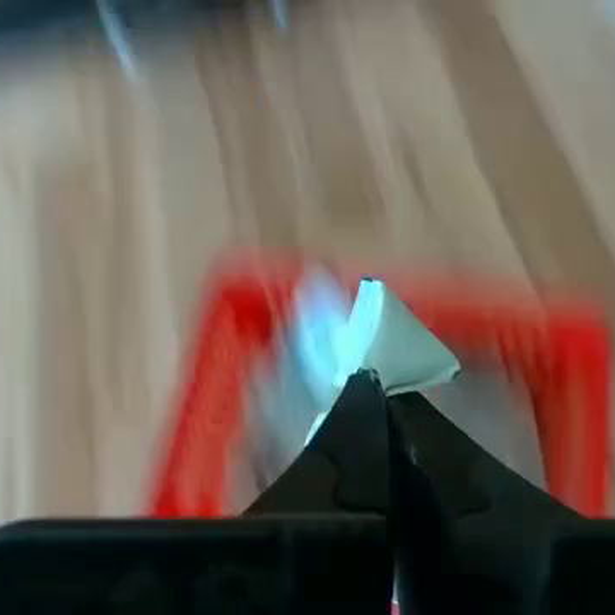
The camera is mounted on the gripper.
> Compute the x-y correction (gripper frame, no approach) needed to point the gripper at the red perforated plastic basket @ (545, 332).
8.0 centimeters right, 3.4 centimeters down.
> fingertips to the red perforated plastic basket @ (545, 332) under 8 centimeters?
No.
